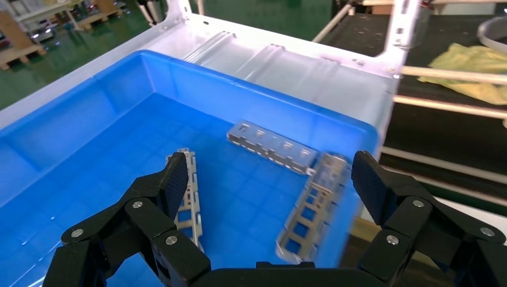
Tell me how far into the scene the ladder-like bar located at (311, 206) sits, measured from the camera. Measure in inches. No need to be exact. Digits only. 11
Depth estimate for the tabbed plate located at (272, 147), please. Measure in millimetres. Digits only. 326
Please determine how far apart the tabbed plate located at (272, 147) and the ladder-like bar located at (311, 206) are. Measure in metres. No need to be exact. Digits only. 0.09
